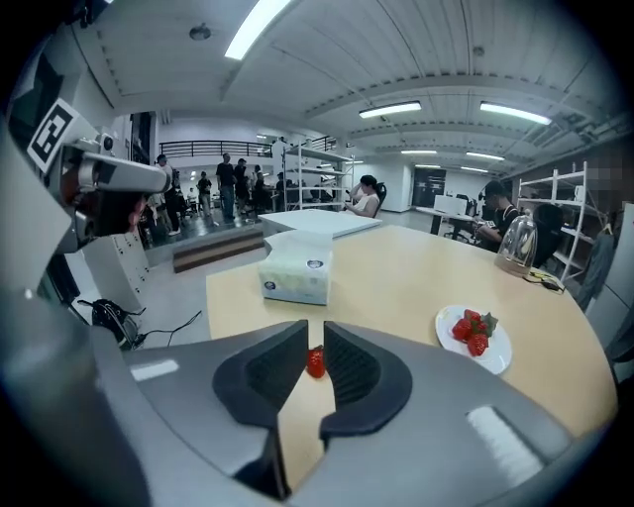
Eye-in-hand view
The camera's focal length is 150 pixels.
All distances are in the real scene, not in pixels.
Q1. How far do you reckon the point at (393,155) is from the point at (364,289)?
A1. about 6.126 metres

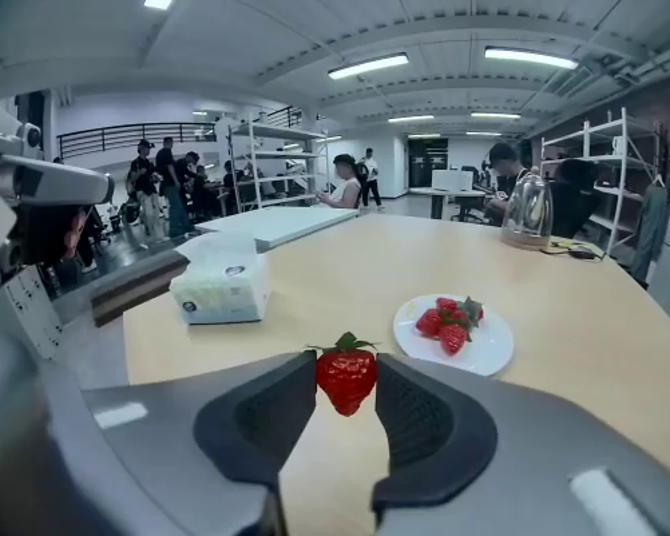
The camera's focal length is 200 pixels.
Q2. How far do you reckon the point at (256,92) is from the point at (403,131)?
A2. about 3.672 metres

